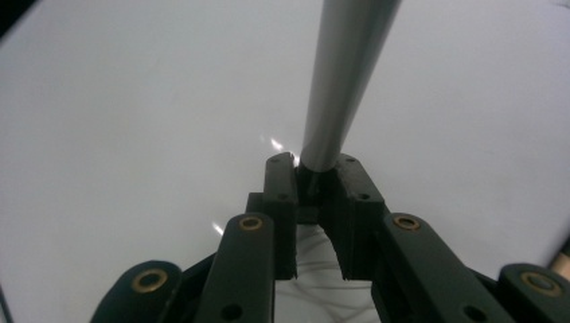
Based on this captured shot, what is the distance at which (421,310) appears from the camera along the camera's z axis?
0.05 m

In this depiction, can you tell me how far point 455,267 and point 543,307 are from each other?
0.01 metres

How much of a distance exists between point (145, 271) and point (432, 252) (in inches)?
2.29

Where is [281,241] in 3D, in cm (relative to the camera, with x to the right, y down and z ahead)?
(-0.1, 2.1, 7.7)

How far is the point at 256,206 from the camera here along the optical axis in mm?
85

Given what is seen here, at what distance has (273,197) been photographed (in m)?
0.08

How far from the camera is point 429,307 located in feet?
0.16

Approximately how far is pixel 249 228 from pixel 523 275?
5.7cm

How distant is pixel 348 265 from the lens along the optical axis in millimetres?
77

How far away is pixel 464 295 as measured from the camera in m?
0.05

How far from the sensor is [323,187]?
9.8 cm

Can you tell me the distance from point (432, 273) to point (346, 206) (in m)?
0.03

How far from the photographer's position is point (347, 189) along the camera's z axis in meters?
0.08

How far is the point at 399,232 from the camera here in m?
0.07

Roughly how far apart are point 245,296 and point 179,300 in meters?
0.01

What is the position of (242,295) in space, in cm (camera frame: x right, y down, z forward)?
(-0.7, 2.3, 5.0)

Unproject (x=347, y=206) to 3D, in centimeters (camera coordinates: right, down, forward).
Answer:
(1.7, 1.2, 7.7)

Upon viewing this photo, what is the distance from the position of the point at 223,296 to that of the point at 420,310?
0.112 feet
